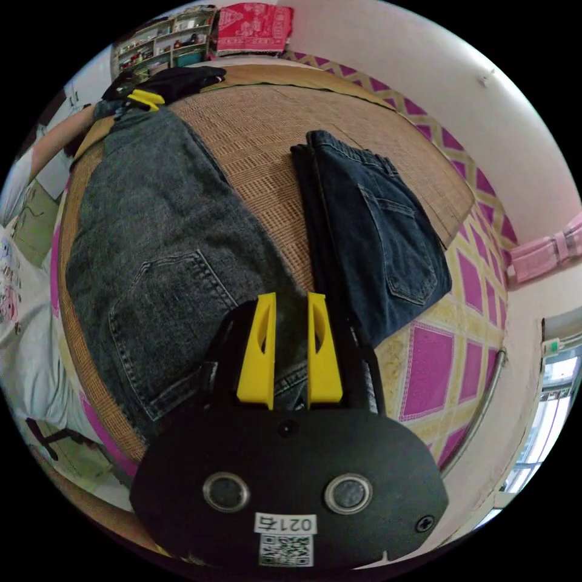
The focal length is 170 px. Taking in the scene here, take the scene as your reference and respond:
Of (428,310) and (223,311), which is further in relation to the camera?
(428,310)

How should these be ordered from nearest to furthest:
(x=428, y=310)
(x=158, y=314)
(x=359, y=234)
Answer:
(x=158, y=314), (x=359, y=234), (x=428, y=310)

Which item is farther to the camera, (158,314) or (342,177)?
(342,177)

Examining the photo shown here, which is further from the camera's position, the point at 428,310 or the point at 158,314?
the point at 428,310

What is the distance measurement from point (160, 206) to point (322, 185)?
9.72 inches

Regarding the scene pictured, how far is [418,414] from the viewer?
0.234 metres

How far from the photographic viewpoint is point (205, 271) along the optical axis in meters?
0.179

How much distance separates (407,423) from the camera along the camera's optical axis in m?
0.226

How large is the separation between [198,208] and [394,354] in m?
0.374

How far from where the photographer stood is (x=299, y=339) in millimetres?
171

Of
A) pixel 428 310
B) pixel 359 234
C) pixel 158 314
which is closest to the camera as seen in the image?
pixel 158 314

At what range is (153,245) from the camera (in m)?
0.182

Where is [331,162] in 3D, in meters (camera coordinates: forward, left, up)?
(0.211, -0.059, 0.202)

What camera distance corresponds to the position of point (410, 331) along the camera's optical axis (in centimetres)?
26.2

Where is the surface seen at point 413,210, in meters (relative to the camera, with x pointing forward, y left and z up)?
(0.258, -0.233, 0.163)

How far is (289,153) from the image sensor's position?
0.280 metres

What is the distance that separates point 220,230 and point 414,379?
393 millimetres

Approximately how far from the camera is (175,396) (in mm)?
132

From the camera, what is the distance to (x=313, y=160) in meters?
0.225

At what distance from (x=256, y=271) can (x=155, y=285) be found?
124mm

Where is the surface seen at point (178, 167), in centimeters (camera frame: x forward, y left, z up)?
(21.1, 20.1, 22.6)

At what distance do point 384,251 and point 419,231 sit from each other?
134 mm

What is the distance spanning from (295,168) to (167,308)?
1.011 ft
